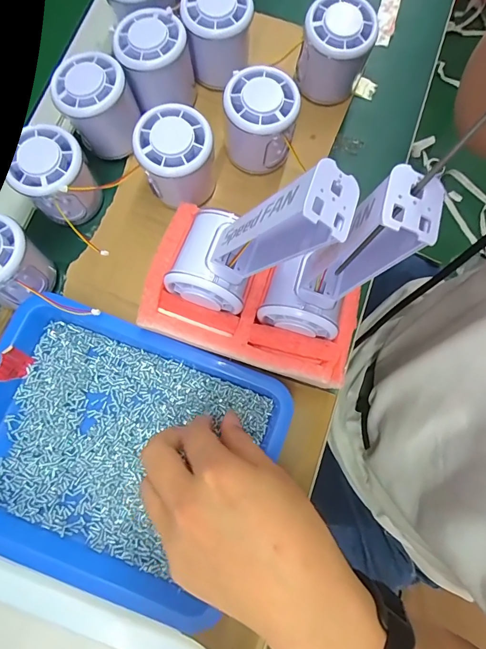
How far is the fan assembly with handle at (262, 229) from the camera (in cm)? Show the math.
Endpoints: (174, 292), (348, 174)
Real size ≈ 12.3 cm
Apparent size = √((348 − 174)² + (292 − 174)²) = 210 px
Focal length ≈ 380 px
Distance = focal length × real size / apparent size = 380 × 12.3 / 210 = 22.3 cm
